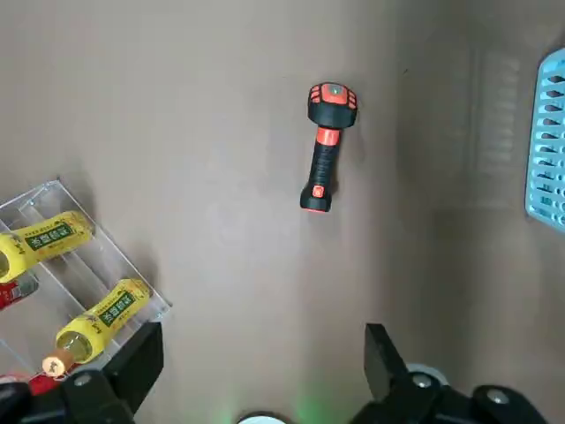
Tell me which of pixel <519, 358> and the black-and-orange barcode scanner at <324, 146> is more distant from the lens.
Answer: Pixel <519, 358>.
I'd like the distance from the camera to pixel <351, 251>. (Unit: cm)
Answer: 60.5 cm.
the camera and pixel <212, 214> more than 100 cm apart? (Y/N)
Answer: N.
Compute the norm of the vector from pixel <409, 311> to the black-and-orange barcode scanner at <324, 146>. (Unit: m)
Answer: 0.350 m.
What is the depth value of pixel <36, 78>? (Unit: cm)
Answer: 56.6 cm.
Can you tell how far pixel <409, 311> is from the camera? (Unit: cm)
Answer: 62.5 cm.
